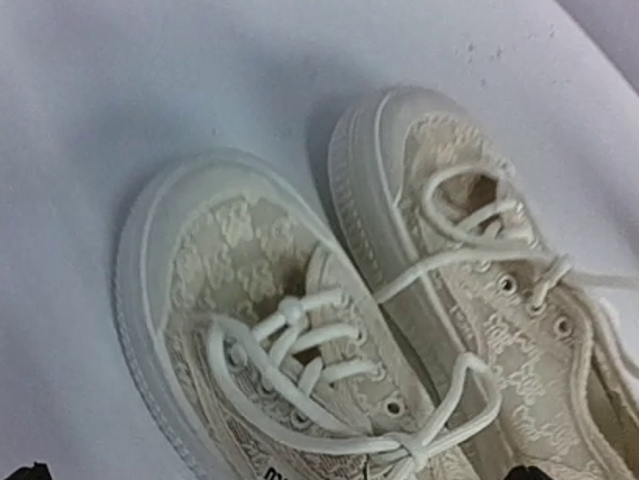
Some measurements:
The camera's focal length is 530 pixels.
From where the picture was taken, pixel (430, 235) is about 22.6 cm away.
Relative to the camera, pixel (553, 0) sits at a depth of 43.5 cm.
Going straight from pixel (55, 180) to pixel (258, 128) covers 11.1 cm.
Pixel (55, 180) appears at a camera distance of 23.9 cm.
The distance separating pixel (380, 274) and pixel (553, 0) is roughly 36.4 cm.
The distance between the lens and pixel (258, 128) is 28.2 cm.
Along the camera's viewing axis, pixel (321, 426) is 17.6 cm out.
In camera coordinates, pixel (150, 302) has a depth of 20.1 cm.
